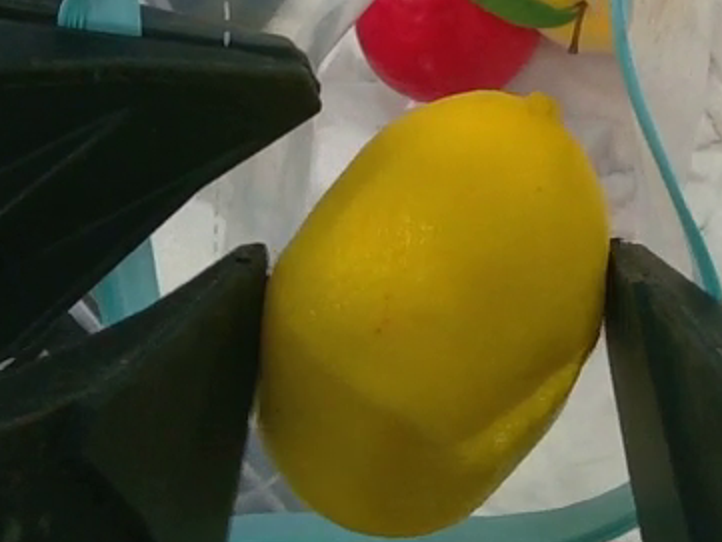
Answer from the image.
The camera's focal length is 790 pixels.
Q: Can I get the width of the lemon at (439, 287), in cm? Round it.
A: 5 cm
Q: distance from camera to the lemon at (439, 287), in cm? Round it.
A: 12 cm
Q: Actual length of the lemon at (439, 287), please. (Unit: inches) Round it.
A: 3 in
